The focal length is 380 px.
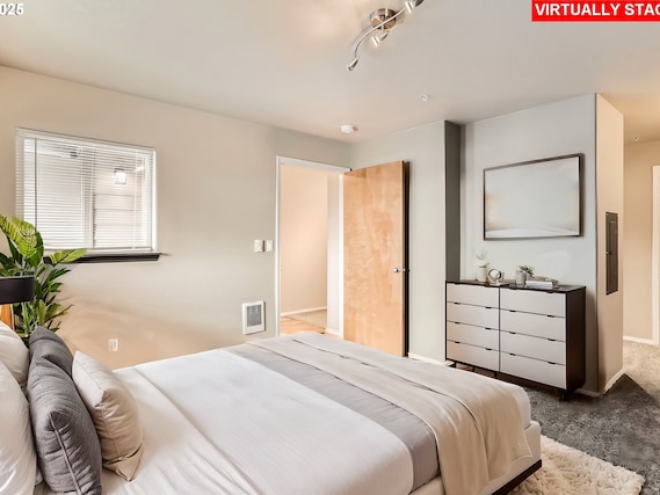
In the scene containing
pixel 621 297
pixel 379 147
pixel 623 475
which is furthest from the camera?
pixel 379 147

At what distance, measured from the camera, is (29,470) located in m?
1.10

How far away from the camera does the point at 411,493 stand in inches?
54.8

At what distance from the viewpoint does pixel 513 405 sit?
181 cm

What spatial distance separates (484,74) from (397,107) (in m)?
0.92

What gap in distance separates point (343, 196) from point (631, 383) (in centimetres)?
358

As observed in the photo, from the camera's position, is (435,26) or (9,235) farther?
(9,235)

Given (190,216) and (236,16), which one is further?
(190,216)

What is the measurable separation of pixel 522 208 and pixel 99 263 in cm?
384

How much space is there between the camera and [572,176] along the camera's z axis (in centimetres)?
327

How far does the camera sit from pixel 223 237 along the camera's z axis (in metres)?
3.98

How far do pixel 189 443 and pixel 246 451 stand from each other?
8.5 inches

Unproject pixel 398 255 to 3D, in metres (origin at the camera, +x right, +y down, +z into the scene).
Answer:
(0.78, 0.09, 4.33)

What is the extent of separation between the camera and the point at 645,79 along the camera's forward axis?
2.86 m

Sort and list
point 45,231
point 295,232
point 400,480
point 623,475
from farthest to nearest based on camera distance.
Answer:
1. point 295,232
2. point 45,231
3. point 623,475
4. point 400,480

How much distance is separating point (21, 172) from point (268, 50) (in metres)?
2.11

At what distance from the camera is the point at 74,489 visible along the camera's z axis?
112 centimetres

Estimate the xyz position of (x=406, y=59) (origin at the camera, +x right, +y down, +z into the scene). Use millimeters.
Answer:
(532, -1299, 2634)

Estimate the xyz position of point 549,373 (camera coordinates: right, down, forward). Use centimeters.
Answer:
(180, 104, 309)

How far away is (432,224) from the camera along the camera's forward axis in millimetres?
4134

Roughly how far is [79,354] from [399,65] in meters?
2.59

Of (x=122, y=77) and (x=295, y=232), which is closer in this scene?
(x=122, y=77)

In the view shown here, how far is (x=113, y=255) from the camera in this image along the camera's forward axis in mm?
3318
